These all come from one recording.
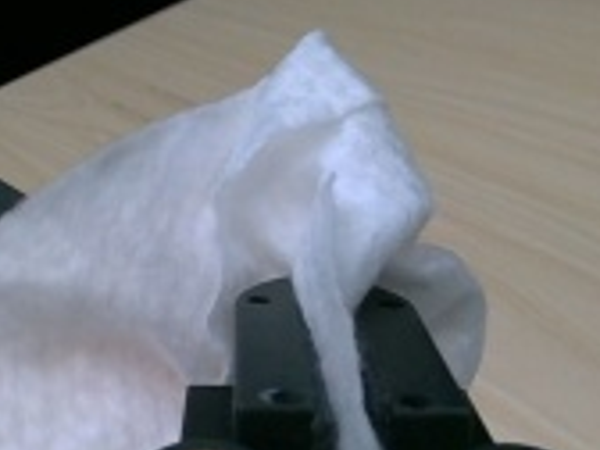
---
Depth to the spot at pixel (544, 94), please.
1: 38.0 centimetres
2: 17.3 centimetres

1

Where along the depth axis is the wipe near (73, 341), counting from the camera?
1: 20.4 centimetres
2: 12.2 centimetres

2

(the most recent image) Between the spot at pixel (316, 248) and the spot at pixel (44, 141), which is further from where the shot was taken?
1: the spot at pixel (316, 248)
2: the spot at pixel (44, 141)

2

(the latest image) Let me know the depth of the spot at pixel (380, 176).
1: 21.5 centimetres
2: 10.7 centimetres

2

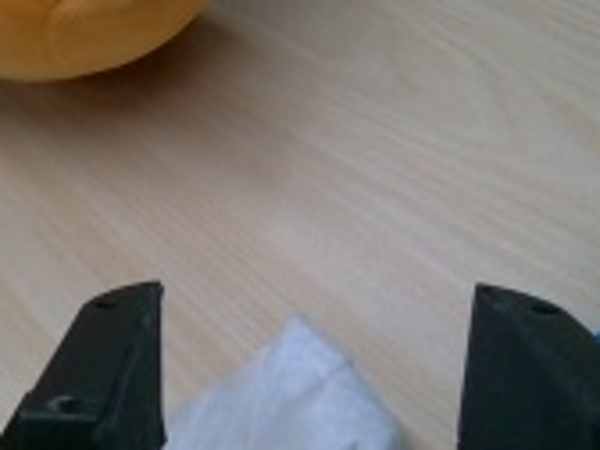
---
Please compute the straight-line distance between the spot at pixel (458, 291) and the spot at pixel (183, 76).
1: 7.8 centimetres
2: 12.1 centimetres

2

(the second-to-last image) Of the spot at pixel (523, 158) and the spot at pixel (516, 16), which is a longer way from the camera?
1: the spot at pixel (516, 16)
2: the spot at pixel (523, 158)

1

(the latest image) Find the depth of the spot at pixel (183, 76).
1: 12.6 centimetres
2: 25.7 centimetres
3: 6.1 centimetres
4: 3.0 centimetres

2

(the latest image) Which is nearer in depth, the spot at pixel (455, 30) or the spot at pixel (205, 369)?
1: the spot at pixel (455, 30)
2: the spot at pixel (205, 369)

2

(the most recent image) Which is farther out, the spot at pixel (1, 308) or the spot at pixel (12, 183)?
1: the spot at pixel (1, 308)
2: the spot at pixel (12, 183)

2

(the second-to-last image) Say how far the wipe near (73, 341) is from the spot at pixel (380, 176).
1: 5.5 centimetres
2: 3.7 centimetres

1

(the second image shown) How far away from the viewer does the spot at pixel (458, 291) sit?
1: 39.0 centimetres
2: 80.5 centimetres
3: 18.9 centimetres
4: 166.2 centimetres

3

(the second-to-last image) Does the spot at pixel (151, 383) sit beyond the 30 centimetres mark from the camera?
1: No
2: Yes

1

